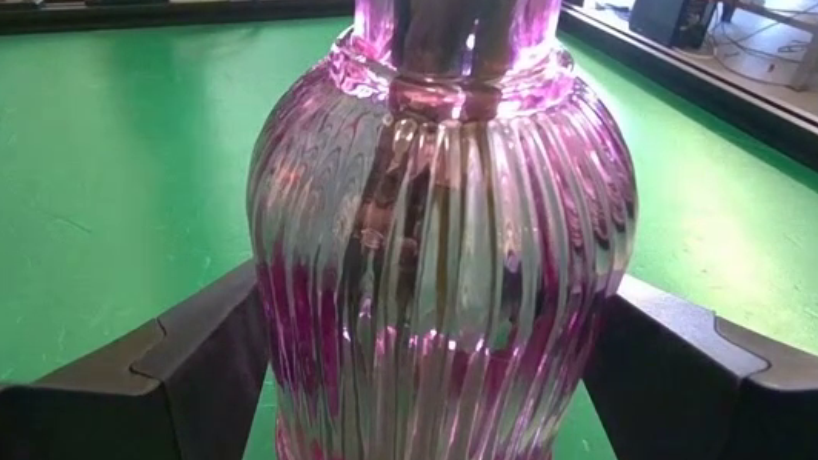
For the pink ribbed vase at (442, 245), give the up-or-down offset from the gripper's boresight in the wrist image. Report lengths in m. 0.027 up
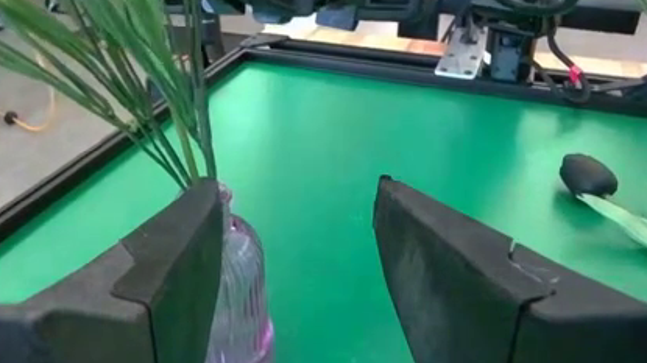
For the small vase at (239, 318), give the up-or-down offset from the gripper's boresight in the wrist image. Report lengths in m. 0.148 down
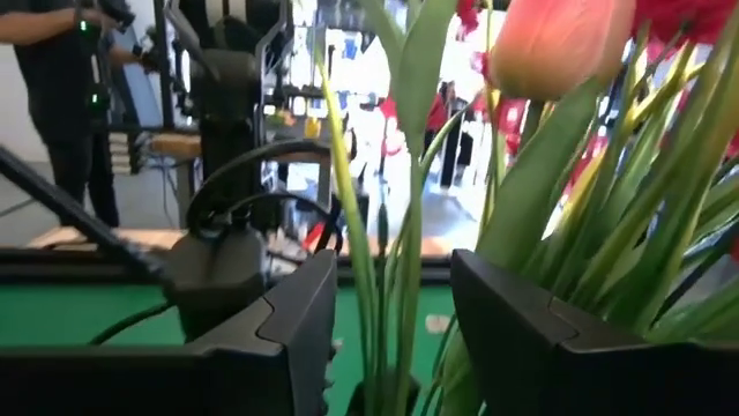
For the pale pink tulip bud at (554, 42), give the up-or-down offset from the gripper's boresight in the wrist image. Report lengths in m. 0.061 up
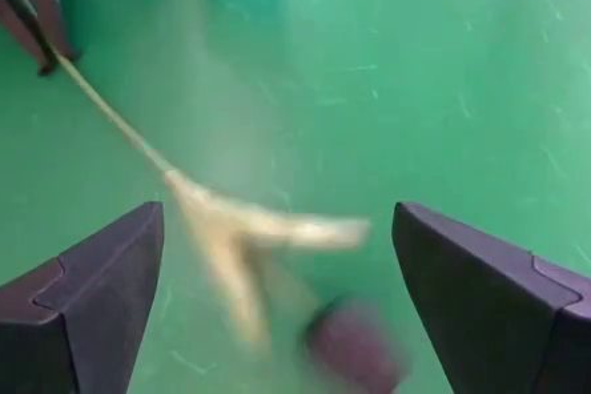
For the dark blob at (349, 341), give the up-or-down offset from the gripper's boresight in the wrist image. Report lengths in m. 0.107 down
